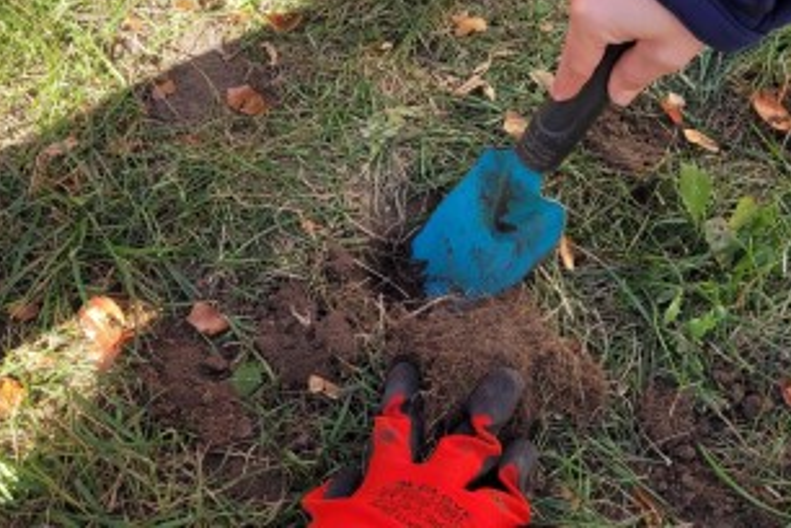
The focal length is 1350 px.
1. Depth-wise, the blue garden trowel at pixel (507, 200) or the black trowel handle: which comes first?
Pretty sure it's the black trowel handle.
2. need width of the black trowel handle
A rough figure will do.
Looks like 35 millimetres.
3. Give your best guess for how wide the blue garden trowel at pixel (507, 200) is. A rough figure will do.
Roughly 88 millimetres.
